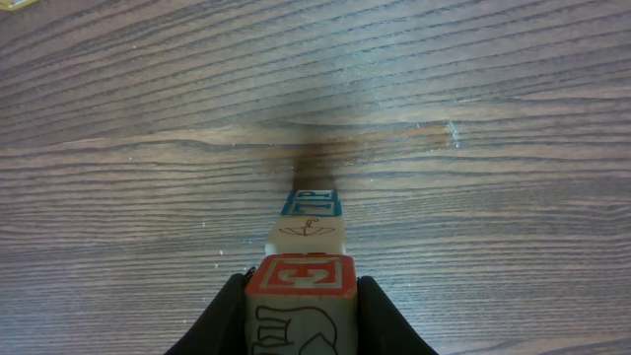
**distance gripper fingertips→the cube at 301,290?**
0.7in

